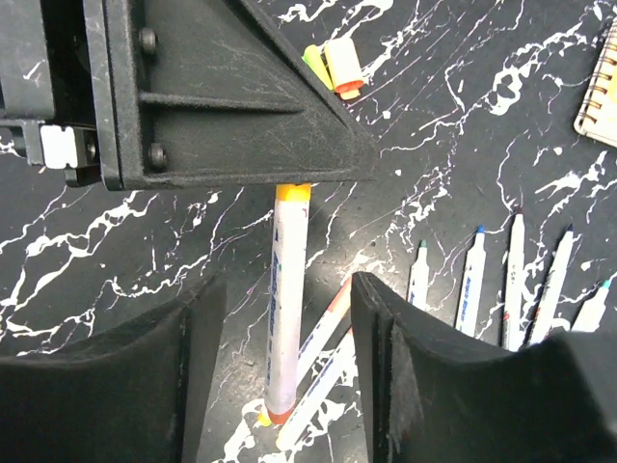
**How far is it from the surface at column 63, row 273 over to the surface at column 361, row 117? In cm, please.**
Approximately 26.7 cm.

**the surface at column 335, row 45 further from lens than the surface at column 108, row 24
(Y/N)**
Y.

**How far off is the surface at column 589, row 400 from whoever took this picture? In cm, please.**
Approximately 3.4 cm.

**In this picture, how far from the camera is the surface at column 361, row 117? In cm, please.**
Approximately 30.4 cm.

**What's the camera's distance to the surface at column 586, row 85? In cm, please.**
Approximately 29.9 cm.

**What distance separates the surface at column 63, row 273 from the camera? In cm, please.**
Approximately 29.7 cm.

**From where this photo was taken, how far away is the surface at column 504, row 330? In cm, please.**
Approximately 27.0 cm.

